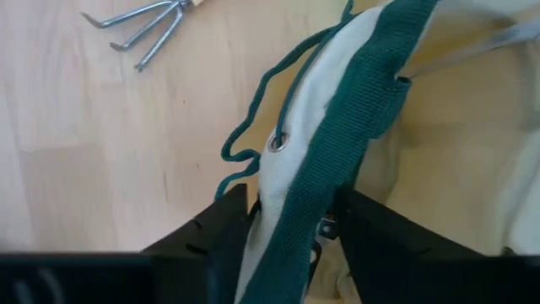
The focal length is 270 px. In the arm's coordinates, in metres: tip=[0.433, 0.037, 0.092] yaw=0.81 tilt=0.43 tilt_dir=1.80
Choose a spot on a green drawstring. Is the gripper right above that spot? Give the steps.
Green drawstring: pixel (242, 154)
Going straight down, the gripper lands at: (295, 196)
Offset right in the picture ≈ -0.006 m
Offset up in the picture ≈ 0.015 m
Picture right, in the arm's axes = (cos(yaw), sin(yaw)) = (cos(0.81), sin(0.81)) = (0.689, 0.724)
Picture up, in the arm's axes = (-sin(yaw), cos(yaw)) = (-0.724, 0.689)
Move = offset right × picture right + offset up × picture up = -0.006 × (0.689, 0.724) + 0.015 × (-0.724, 0.689) = (-0.015, 0.006) m
Goal = tip + move = (0.433, 0.037) + (-0.015, 0.006) = (0.418, 0.043) m
Distance to move = √((-0.015)² + 0.006²) = 0.016 m
Lined up (within 0.02 m)? 0.016 < 0.02, so yes
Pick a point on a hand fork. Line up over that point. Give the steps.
Hand fork: pixel (152, 24)
Going straight down, the gripper lands at: (295, 196)
Offset right in the picture ≈ -0.069 m
Offset up in the picture ≈ 0.104 m
Picture right, in the arm's axes = (cos(yaw), sin(yaw)) = (cos(0.81), sin(0.81)) = (0.689, 0.724)
Picture up, in the arm's axes = (-sin(yaw), cos(yaw)) = (-0.724, 0.689)
Move = offset right × picture right + offset up × picture up = -0.069 × (0.689, 0.724) + 0.104 × (-0.724, 0.689) = (-0.123, 0.022) m
Goal = tip + move = (0.433, 0.037) + (-0.123, 0.022) = (0.310, 0.059) m
Distance to move = √((-0.123)² + 0.022²) = 0.125 m
Lined up before the move (within 0.02 m)? 0.125 ≥ 0.02, so no
